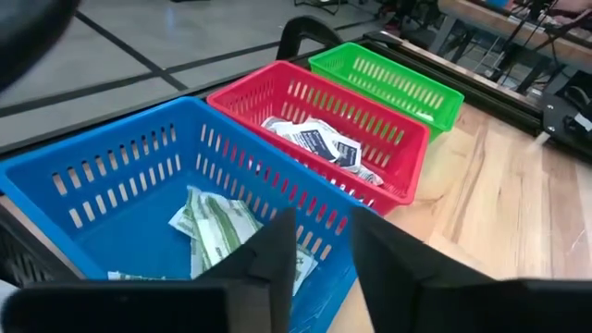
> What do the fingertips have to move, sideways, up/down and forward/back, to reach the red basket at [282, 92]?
Left 0.026 meters / up 0.026 meters / forward 0.210 meters
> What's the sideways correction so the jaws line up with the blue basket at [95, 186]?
Left 0.127 meters
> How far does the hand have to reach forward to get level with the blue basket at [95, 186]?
Around 0.060 meters
